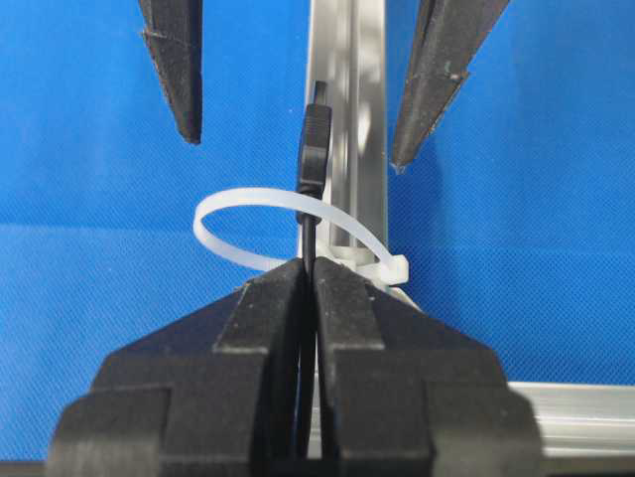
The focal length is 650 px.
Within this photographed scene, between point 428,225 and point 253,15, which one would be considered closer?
point 428,225

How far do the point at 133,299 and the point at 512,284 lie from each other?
137 mm

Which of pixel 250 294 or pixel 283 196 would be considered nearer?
pixel 250 294

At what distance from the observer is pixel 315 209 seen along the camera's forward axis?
0.570ft

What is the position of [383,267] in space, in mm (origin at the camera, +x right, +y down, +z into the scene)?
(21, 6, 195)

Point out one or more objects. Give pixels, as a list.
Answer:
- thin black wire [310, 239]

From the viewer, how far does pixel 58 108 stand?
269 millimetres

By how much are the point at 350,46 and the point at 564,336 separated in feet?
0.440

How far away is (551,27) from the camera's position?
0.943ft

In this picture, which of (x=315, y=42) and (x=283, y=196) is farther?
(x=315, y=42)

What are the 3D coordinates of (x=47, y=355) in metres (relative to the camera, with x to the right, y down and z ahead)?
(-0.092, 0.037, 0.223)

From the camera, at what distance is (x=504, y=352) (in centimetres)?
22.2

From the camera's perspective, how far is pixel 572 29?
0.941 feet

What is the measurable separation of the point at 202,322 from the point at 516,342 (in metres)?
0.152

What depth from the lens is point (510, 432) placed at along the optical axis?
2.71 inches

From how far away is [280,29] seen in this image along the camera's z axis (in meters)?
0.285

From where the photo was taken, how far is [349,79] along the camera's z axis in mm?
245

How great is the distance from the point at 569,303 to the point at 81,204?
0.608 ft
